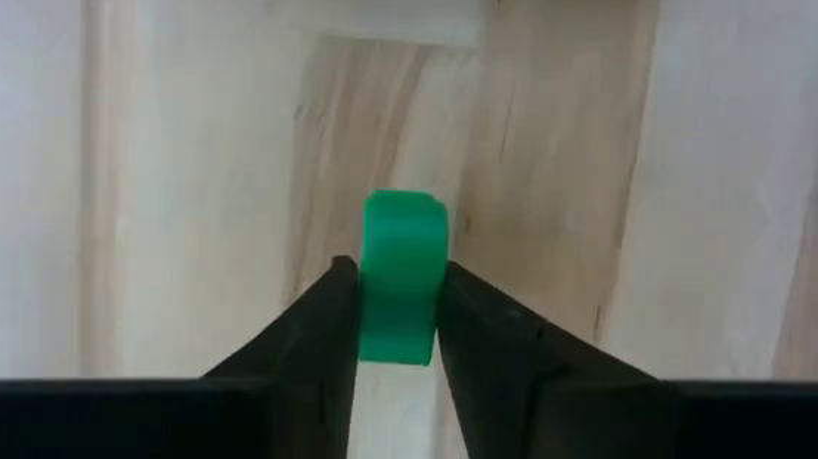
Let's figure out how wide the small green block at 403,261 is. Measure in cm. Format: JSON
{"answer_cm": 1.7}
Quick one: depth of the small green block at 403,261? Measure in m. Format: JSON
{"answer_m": 0.098}
